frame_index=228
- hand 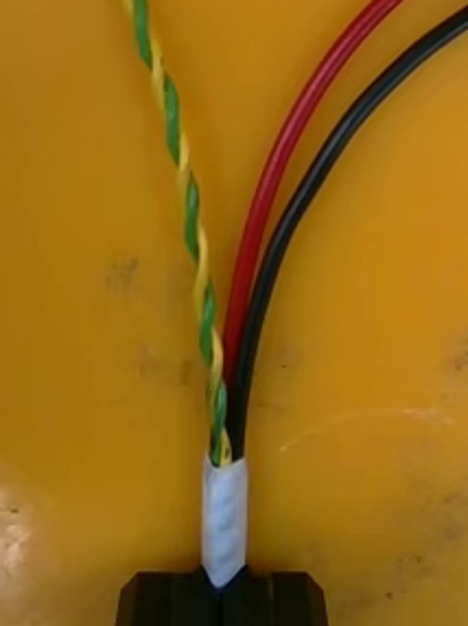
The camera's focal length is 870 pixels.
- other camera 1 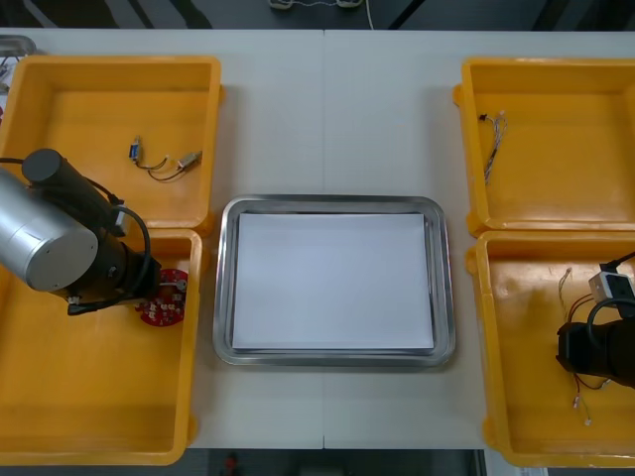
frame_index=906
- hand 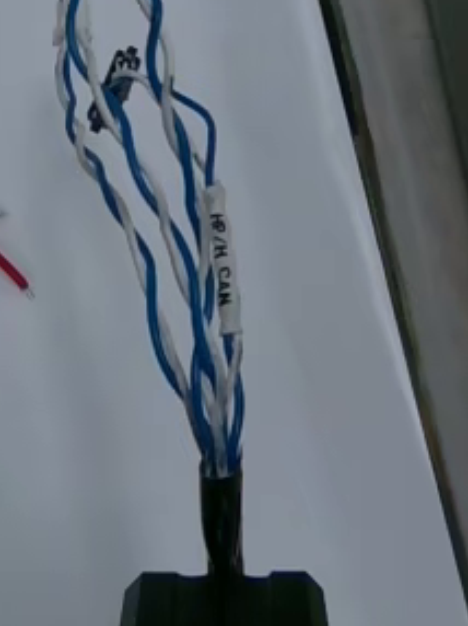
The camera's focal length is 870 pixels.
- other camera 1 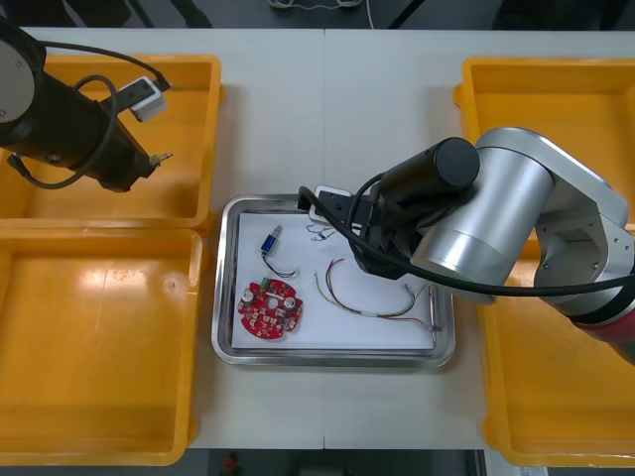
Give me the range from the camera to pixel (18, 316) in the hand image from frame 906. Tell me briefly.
The depth is 18.0 cm.

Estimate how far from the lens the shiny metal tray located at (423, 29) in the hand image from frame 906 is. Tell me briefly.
Roughly 15.6 cm from the viewpoint.

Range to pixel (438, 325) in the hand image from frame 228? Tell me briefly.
Looks like 9.1 cm.

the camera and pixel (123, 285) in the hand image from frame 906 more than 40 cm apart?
No

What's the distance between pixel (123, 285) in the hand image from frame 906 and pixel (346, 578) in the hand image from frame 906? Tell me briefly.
Best guess: 8.6 cm.

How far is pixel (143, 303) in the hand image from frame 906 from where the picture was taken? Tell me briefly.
18.5 cm or so.

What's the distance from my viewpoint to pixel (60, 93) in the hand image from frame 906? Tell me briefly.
It's about 17.1 cm away.

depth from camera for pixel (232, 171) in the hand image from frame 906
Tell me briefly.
18.2 cm, roughly.

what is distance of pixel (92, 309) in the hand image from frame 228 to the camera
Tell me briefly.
Somewhere near 9.2 cm.

